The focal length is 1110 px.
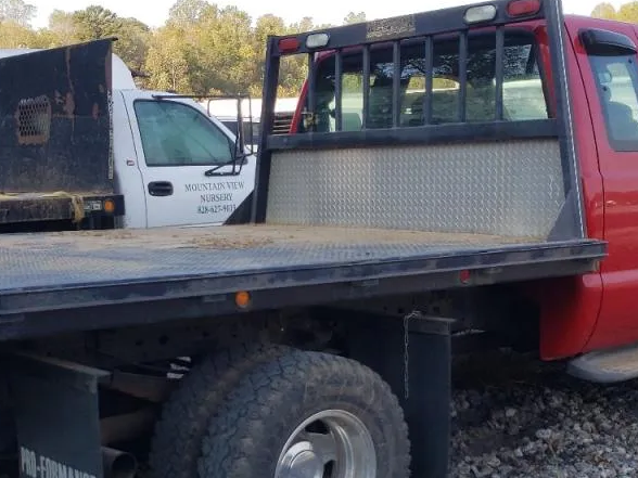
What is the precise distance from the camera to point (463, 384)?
664 centimetres

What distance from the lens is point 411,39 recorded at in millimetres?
5754

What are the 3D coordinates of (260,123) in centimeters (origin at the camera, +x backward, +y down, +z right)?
(-676, -69, -35)

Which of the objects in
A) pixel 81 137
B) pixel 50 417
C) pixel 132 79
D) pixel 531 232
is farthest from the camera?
pixel 132 79

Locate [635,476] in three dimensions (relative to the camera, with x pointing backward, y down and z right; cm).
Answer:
(-516, 111, 148)

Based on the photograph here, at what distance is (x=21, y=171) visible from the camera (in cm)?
861

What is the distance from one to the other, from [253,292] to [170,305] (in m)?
0.31

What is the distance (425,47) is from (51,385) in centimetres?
299

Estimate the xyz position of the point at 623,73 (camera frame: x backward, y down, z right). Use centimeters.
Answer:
(-556, -81, 150)

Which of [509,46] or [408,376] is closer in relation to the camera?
[408,376]

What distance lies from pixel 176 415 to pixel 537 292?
212 centimetres

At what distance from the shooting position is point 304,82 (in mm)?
6392

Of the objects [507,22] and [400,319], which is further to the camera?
[507,22]

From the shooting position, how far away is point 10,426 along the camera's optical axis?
3797 millimetres

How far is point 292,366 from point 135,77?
846cm

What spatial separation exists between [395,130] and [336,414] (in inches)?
88.0

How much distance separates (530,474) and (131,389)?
2294 mm

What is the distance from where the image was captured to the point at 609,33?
5.48m

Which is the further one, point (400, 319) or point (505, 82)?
point (505, 82)

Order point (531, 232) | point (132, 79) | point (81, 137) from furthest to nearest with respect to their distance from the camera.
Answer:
point (132, 79), point (81, 137), point (531, 232)

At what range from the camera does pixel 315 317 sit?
173 inches

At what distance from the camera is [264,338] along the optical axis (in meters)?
4.02

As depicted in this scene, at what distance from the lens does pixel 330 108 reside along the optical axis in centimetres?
622
